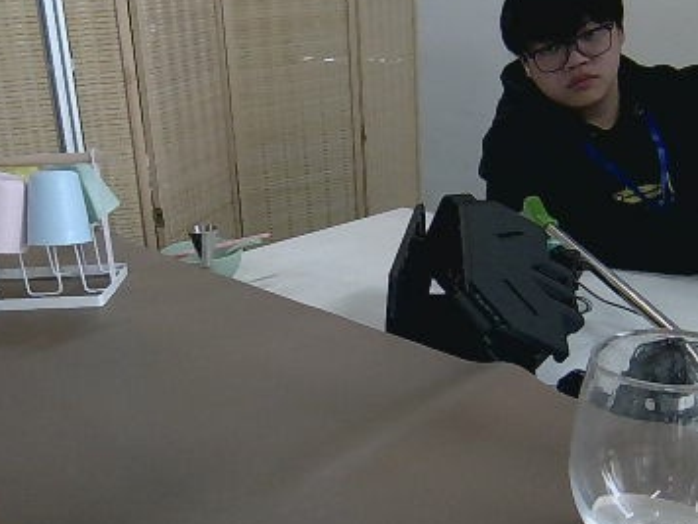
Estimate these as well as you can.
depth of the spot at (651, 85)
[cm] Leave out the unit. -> 170
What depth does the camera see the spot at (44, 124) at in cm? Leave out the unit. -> 186
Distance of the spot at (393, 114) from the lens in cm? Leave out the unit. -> 268
